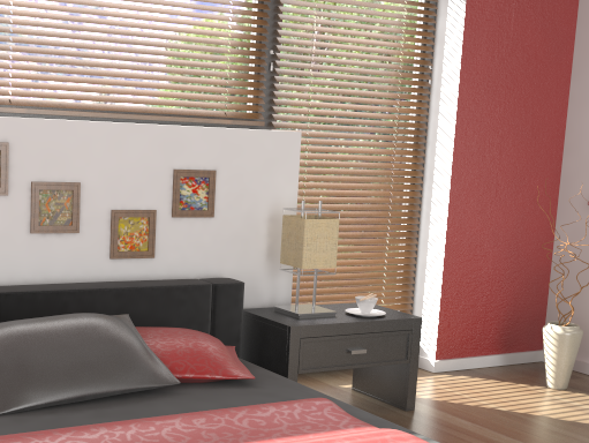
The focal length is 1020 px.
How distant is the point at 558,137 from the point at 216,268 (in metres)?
2.25

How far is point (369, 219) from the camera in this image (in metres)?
5.23

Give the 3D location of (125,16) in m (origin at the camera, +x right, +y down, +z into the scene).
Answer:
(-0.72, -0.86, 4.35)

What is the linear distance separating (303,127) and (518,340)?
178 cm

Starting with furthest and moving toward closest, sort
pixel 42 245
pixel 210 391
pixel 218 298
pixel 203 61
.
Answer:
pixel 203 61, pixel 218 298, pixel 42 245, pixel 210 391

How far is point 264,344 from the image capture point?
429 cm

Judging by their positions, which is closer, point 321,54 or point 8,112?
point 8,112

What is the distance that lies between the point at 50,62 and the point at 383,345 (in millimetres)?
1834

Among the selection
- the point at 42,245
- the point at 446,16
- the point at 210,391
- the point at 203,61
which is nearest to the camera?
the point at 210,391

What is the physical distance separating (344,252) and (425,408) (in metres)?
0.94

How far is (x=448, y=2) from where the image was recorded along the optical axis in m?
5.28

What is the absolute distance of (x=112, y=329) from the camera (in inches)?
134

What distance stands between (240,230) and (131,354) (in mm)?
1212

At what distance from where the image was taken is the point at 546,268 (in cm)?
573

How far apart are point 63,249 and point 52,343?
0.83m

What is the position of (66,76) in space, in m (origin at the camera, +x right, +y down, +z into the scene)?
(-0.95, -0.60, 4.25)

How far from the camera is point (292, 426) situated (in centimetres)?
302

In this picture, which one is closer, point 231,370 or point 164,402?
point 164,402

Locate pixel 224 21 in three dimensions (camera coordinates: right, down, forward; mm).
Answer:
(-321, -902, 4705)

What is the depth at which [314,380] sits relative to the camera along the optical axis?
16.4 feet

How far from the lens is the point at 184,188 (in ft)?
14.1

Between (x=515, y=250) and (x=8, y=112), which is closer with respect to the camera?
(x=8, y=112)

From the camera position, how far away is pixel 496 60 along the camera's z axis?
17.5 feet
